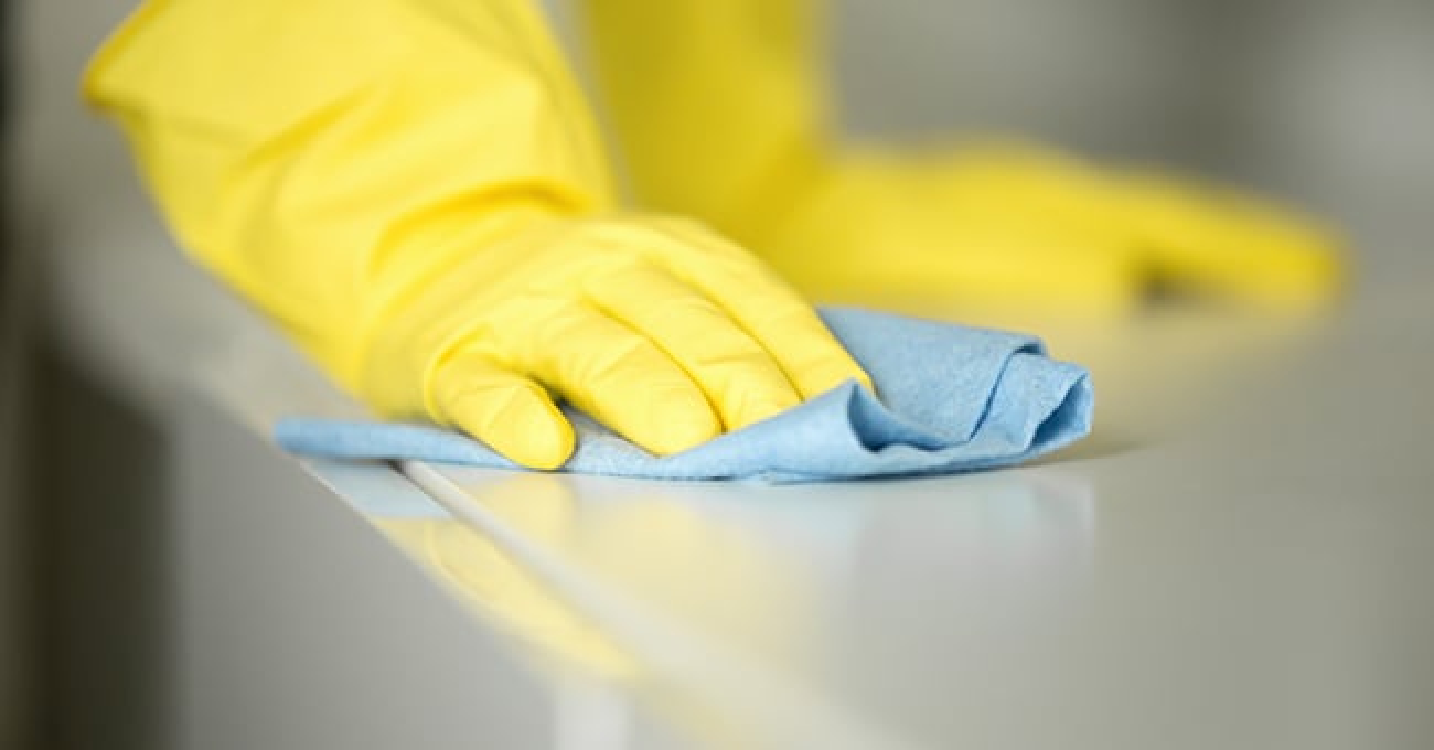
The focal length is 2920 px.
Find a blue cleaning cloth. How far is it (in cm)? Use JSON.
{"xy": [830, 429], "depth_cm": 91.9}
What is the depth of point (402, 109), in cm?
118.8
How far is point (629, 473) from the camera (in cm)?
95.8
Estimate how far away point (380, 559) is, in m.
0.898
